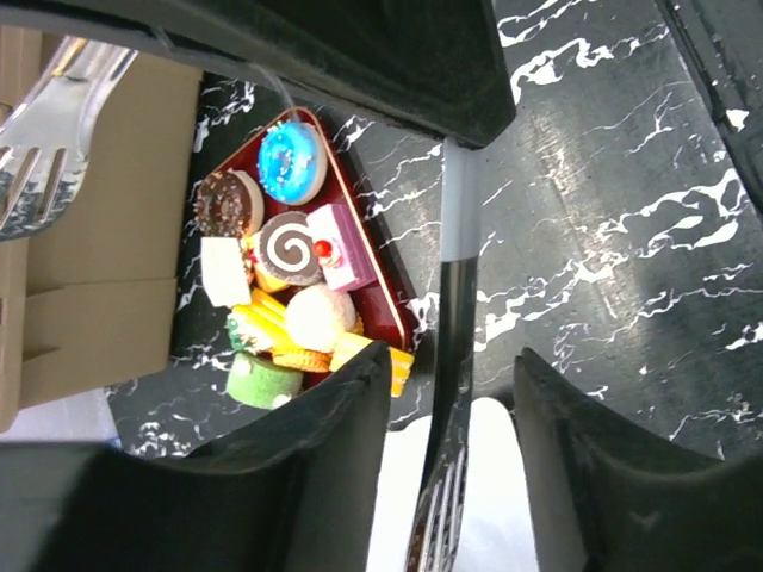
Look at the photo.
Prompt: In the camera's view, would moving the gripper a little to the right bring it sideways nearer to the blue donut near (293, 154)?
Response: No

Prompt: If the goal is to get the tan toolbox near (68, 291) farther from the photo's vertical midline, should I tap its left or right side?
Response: Right

